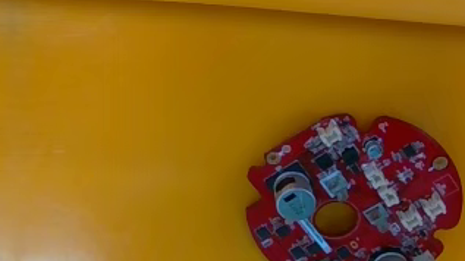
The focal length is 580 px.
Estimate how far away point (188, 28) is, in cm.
23.4
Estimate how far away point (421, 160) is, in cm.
24.1
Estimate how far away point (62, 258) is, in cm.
27.2
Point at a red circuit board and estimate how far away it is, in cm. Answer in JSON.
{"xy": [412, 186], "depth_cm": 24.6}
